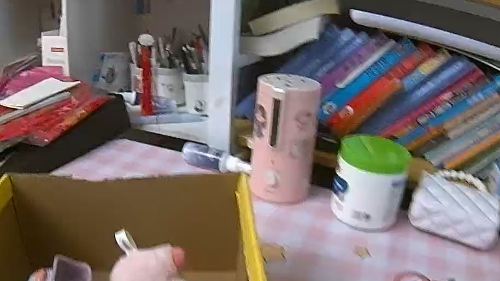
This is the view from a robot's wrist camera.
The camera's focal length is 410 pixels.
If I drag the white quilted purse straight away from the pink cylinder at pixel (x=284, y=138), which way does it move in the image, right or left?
right
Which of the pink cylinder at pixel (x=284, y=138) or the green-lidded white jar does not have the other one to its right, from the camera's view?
the green-lidded white jar
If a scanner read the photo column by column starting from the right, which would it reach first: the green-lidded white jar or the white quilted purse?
the white quilted purse
